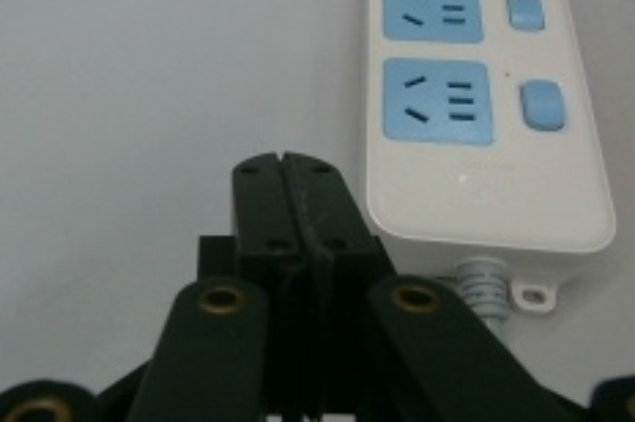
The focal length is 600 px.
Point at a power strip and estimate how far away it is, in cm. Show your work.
Location: (485, 154)
Edges: (368, 100), (587, 100)
Size in pixels = 587 − 368 = 219 px
Actual size ≈ 7.1 cm
Distance from the camera = focal length × actual size / size in pixels = 600 × 7.1 / 219 = 19.5 cm
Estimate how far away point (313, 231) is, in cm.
8.6
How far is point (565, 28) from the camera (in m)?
0.209
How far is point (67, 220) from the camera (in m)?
0.218
